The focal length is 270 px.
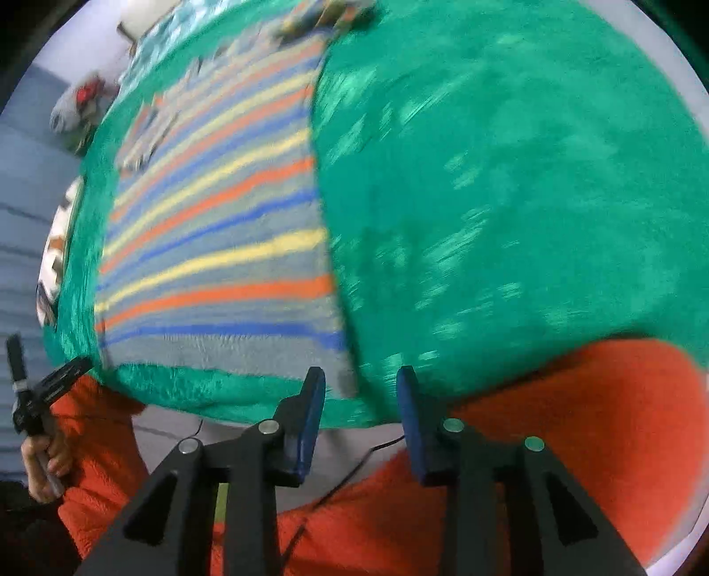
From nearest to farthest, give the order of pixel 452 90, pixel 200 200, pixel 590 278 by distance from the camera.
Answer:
pixel 590 278, pixel 452 90, pixel 200 200

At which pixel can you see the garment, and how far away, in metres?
(213,239), 0.178 metres

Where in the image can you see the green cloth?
[509,199]

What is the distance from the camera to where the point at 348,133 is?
14.8 cm

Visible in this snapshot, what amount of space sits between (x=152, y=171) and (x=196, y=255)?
19.6 cm

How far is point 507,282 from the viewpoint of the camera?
11.6 cm

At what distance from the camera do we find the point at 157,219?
0.21 metres

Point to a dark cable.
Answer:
(355,469)

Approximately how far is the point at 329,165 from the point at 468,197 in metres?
0.08

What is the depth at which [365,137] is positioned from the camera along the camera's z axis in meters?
0.14

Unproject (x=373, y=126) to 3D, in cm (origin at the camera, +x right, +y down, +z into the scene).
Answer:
(1.0, -11.1, 14.3)

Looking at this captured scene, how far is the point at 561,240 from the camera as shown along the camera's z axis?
0.11m

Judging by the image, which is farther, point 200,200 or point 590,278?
point 200,200

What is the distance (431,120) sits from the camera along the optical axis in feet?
0.43

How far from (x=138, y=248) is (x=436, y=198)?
0.969 ft

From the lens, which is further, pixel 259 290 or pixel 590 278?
pixel 259 290

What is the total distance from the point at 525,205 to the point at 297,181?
13.3 centimetres

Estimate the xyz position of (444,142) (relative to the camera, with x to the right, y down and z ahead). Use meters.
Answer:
(0.049, -0.092, 0.128)

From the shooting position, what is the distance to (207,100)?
0.23 meters

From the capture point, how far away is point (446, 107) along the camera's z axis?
0.13 m
